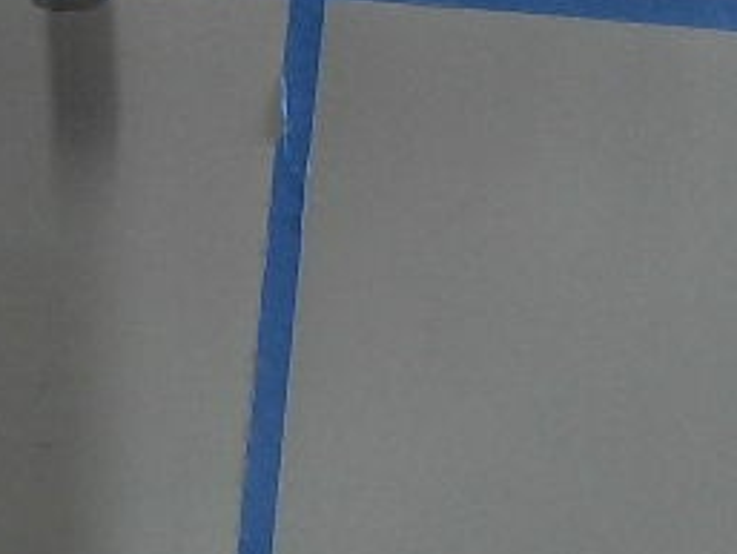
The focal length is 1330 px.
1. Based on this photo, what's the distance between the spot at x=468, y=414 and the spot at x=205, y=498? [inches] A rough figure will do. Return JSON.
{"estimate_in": 3}
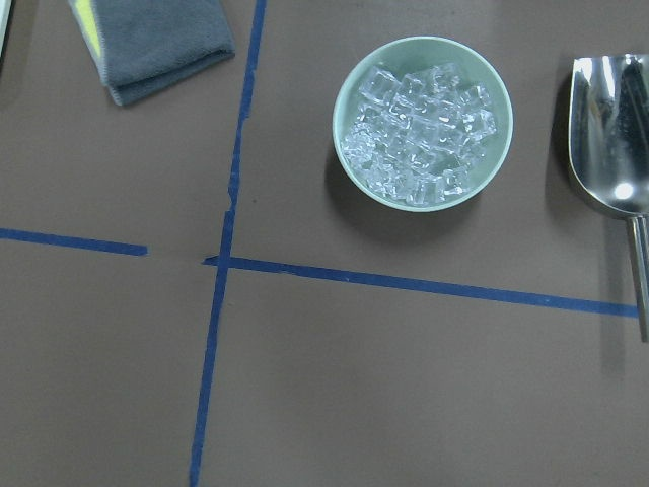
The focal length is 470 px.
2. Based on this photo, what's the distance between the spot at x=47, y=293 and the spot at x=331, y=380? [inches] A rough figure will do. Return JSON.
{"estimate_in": 11}
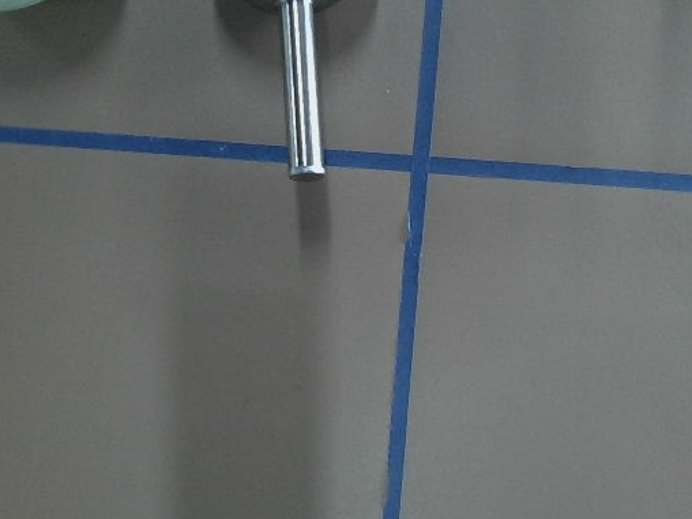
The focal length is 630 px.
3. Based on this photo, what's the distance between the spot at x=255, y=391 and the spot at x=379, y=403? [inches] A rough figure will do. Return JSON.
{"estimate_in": 3}
